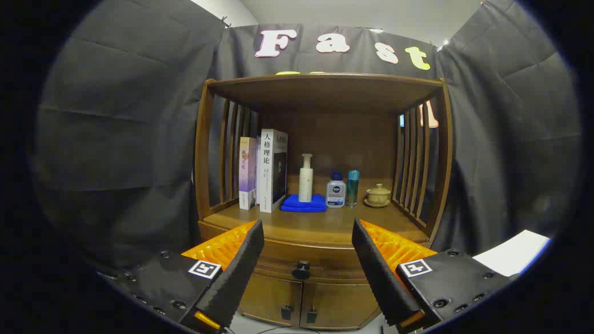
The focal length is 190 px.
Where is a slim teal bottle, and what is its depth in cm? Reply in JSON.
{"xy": [353, 176], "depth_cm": 57.0}
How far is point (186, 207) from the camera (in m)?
0.842
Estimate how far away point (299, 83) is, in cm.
40.5
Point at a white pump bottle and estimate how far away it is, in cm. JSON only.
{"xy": [307, 171], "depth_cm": 59.2}
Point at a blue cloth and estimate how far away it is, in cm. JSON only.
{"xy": [292, 205], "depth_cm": 52.6}
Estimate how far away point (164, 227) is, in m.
0.692
